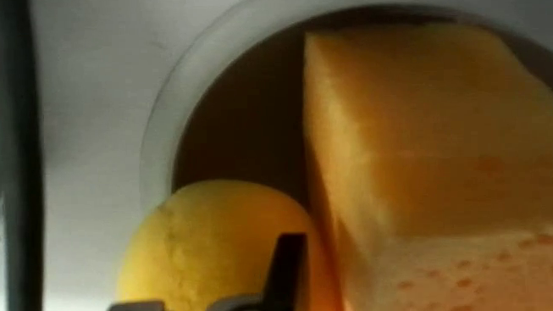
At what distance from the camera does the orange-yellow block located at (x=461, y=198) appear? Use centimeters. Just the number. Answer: 12.5
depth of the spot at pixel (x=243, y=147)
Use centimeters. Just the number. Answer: 19.3
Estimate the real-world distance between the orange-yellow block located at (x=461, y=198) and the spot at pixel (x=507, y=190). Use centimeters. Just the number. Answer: 1.1
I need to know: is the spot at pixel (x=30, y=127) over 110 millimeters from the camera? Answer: Yep
